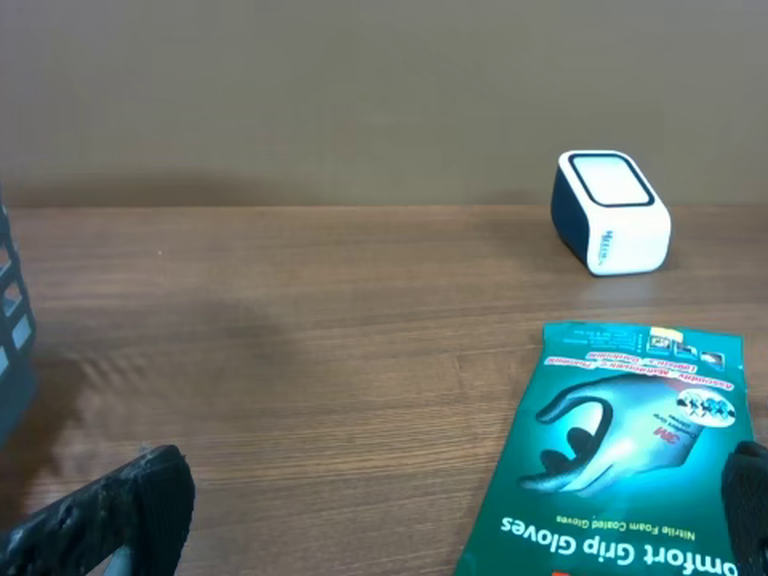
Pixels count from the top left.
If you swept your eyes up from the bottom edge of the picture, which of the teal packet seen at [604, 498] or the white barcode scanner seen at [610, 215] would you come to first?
the teal packet
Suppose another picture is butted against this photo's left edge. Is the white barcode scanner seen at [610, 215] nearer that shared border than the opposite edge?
no
